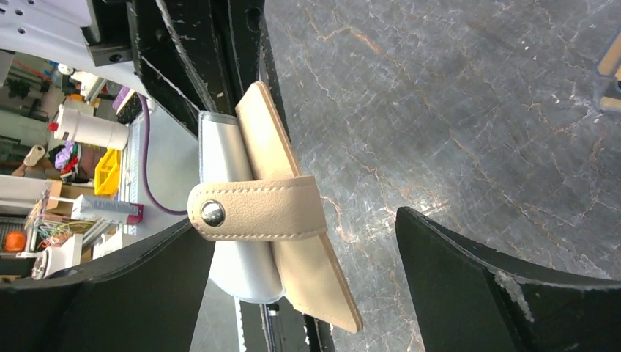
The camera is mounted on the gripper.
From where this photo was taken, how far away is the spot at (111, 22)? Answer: 0.149 meters
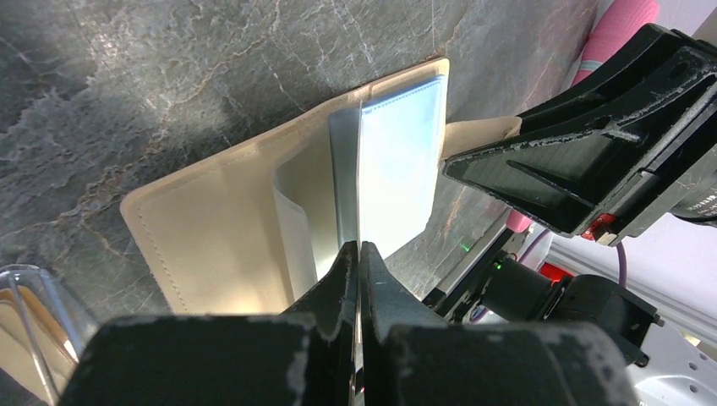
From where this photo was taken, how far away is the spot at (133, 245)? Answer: 0.109 meters
